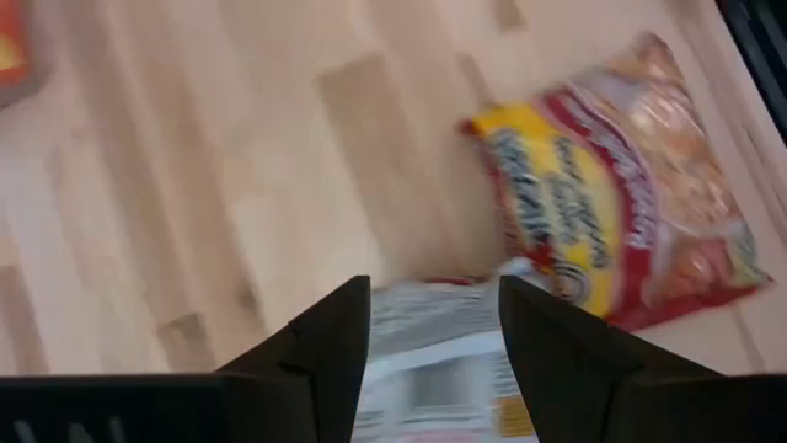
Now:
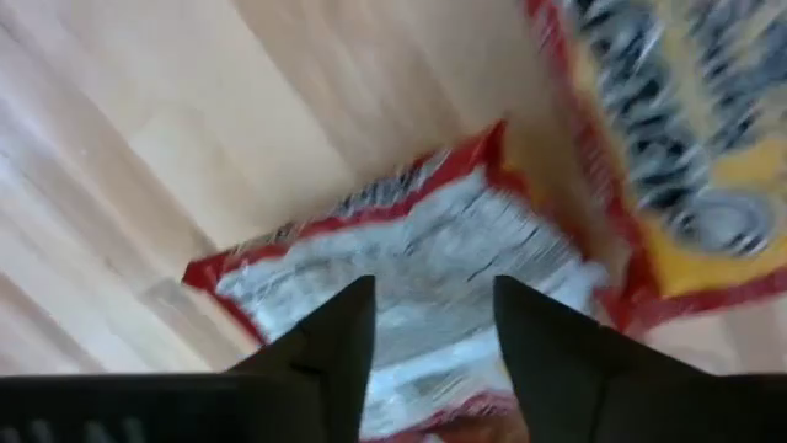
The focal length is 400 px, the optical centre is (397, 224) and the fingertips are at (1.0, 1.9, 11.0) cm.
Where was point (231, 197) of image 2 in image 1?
[294, 265]
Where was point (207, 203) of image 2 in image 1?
[270, 262]
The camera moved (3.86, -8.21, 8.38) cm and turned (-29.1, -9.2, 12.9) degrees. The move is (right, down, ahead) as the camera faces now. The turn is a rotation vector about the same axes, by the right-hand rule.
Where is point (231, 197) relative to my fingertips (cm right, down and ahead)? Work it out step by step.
Match in image 1: (294, 265)
Lens distortion: small
With the camera's turn undone = (294, 265) rotated by (29.1, 9.2, -12.9) degrees = (345, 72)
Disparity in y = 72 - 197 = -125 px
Pixels from centre = 72 - 224 = -152 px
Depth = (focal length * move down - pixels from centre * move ahead) / disparity = (400 * (-8.21) - (-152) * 8.38) / (-125) = (-3284 - (-1273.76)) / (-125) = -2010.24 / (-125) = 16.1 cm
Right of the camera = (x - centre x) * depth / focal length = (231 - 397) * 16.1 / 400 = -6.7 cm
Down from the camera = (y - centre y) * depth / focal length = (197 - 224) * 16.1 / 400 = -1.1 cm
Offset = (right, down, depth) - fingertips = (-6.7, -1.1, 16.1) - (1.0, 1.9, 11.0) = (-7.7, -3.0, 5.1) cm
Between the fingers? no
